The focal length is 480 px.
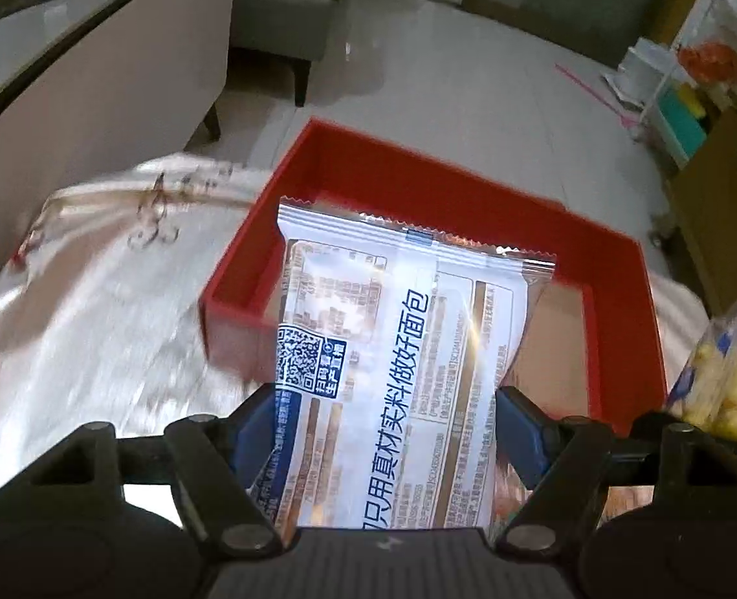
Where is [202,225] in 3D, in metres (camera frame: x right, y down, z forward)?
(-0.124, -0.054, 0.342)

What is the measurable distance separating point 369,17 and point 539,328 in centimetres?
127.3

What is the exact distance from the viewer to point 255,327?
0.233m

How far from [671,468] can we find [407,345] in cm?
8.5

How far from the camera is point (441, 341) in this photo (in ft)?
0.468

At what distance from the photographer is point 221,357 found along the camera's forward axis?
265 mm

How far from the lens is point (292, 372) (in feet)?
0.460

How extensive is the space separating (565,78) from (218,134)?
1149 mm

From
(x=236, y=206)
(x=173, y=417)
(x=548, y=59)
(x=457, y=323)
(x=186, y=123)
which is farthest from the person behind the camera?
(x=548, y=59)

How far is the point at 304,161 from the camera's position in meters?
0.331

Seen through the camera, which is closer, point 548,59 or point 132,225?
point 132,225

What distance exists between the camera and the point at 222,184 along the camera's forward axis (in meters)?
0.353

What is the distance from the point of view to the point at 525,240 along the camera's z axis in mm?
365

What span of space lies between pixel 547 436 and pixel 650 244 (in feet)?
3.313

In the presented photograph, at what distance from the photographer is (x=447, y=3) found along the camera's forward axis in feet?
5.022

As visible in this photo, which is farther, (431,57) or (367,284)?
(431,57)

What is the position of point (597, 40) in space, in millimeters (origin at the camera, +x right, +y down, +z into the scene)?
(884, -1003, 1522)

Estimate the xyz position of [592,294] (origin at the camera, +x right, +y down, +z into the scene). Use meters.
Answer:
(0.191, -0.003, 0.382)

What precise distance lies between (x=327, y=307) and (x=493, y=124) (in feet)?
3.403

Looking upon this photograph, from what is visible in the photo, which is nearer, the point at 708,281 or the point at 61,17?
the point at 61,17

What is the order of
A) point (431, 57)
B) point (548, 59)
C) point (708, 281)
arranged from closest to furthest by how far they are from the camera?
point (708, 281) < point (431, 57) < point (548, 59)

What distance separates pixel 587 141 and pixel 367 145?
1013 mm

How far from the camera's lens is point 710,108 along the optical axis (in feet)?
2.909
